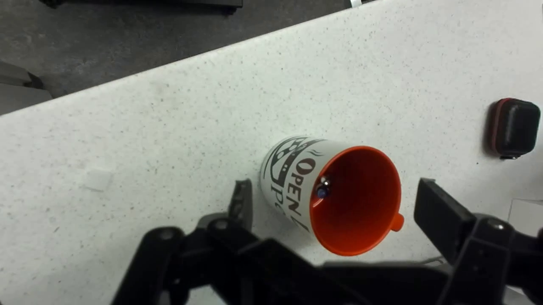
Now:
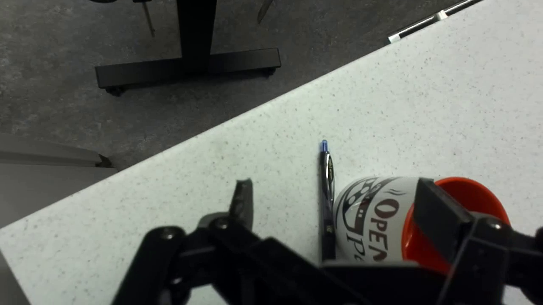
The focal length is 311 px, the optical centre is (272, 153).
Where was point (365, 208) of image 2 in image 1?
[289, 164]
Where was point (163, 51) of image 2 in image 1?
out of view
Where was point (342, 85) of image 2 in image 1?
[289, 45]
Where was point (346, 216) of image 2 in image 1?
[273, 168]
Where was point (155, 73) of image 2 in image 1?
out of view
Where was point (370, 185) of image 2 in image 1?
[298, 144]
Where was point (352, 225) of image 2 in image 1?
[276, 177]
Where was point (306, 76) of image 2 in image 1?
[268, 23]
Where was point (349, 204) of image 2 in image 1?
[278, 158]
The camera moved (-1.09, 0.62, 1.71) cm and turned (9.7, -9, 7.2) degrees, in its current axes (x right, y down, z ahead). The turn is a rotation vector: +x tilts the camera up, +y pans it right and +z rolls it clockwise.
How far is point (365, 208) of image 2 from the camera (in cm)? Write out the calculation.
In image 1: (289, 164)
Lens distortion: small
With the camera's turn undone = (289, 164) rotated by (-9.7, 9, -7.2) degrees = (344, 213)
Shift in x = 344 - 365 = -21 px
Pixels from centre = 344 - 272 = 72 px
Depth = (focal length * move right - pixels from centre * move ahead) / shift = (311 * (-1.09) - 72 * 1.71) / (-21) = (-338.99 - 123.12) / (-21) = -462.11 / (-21) = 22.0 cm
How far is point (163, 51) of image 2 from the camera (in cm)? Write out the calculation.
In image 1: out of view, so can't triangulate
Estimated depth ~ 112.3 cm
